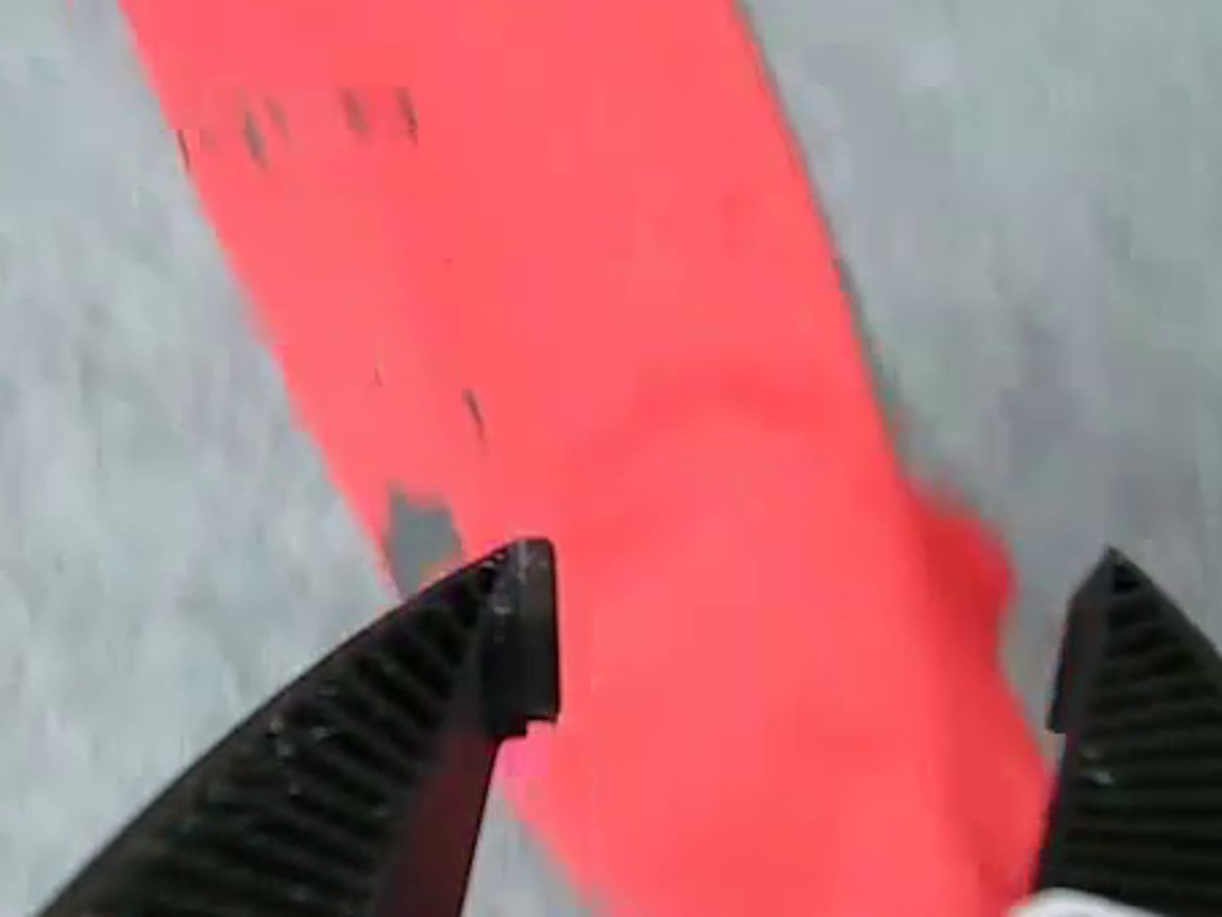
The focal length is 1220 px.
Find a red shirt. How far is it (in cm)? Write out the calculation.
Location: (500, 227)
Edge pixels: (330, 467), (826, 235)
Apparent size = √((826 − 330)² + (467 − 235)²) = 548 px
Physical size ≈ 13.0 cm
Distance from the camera = focal length × physical size / apparent size = 1220 × 13.0 / 548 = 28.9 cm
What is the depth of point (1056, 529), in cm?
28.9
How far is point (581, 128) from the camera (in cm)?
29.4
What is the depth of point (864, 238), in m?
0.295
